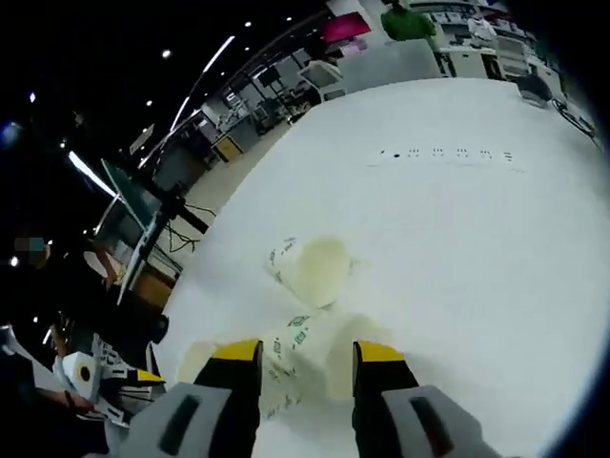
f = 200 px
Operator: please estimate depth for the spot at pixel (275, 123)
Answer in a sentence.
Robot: From the viewpoint of this photo, the spot at pixel (275, 123) is 429.8 centimeters away.
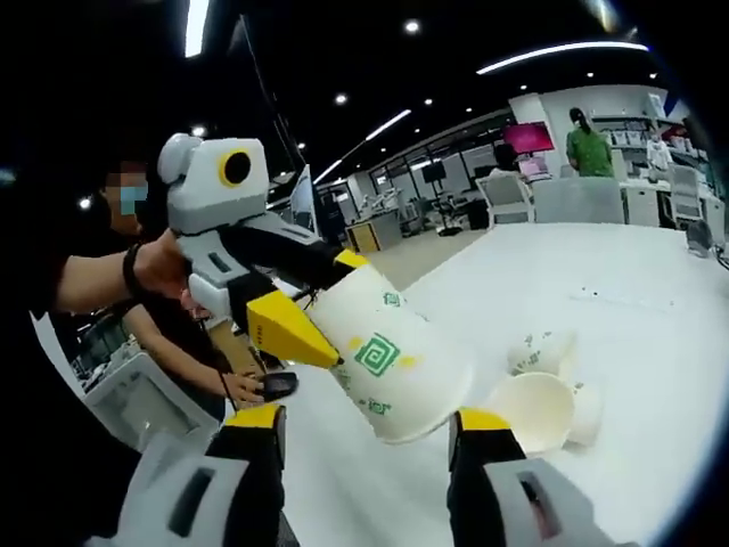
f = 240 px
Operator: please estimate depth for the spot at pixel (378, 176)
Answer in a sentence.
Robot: From the viewpoint of this photo, the spot at pixel (378, 176) is 555.3 centimeters away.
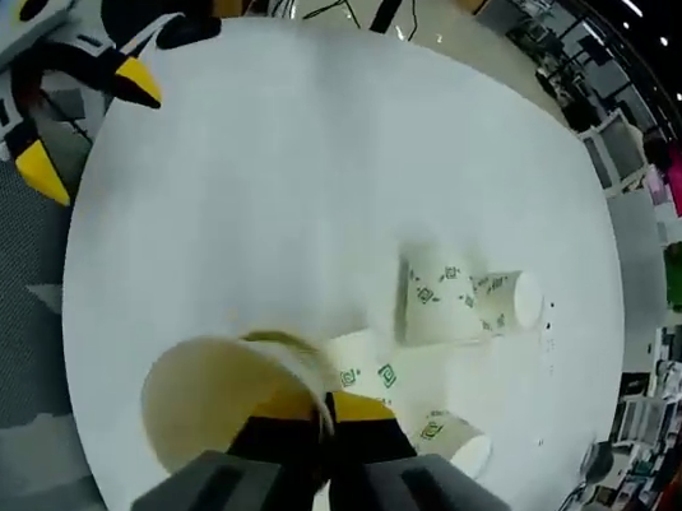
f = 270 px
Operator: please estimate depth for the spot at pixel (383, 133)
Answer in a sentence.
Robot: From the viewpoint of this photo, the spot at pixel (383, 133) is 28.7 centimeters away.
